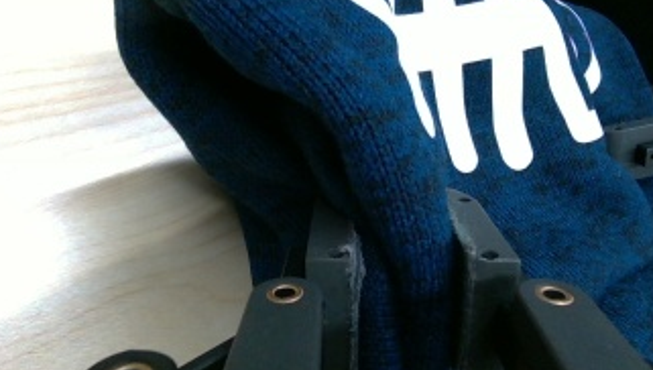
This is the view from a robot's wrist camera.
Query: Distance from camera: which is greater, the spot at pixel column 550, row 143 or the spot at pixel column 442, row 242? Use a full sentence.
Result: Ranking the spot at pixel column 550, row 143 and the spot at pixel column 442, row 242 by depth, the farther comes out as the spot at pixel column 550, row 143.
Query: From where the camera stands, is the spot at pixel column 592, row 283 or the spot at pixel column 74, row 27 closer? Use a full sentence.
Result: Depth-wise, of the spot at pixel column 592, row 283 and the spot at pixel column 74, row 27, the nearer is the spot at pixel column 592, row 283.
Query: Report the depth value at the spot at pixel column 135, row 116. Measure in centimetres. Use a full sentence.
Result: The camera sees the spot at pixel column 135, row 116 at a depth of 14.1 cm.
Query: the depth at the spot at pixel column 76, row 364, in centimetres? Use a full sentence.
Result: From the viewpoint of this photo, the spot at pixel column 76, row 364 is 10.3 cm away.
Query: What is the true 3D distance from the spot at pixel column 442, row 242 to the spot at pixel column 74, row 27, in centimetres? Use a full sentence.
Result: The direct distance between the spot at pixel column 442, row 242 and the spot at pixel column 74, row 27 works out to 13.5 cm.
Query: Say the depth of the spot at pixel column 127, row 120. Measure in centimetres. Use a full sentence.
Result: Relative to the camera, the spot at pixel column 127, row 120 sits at a depth of 13.9 cm.
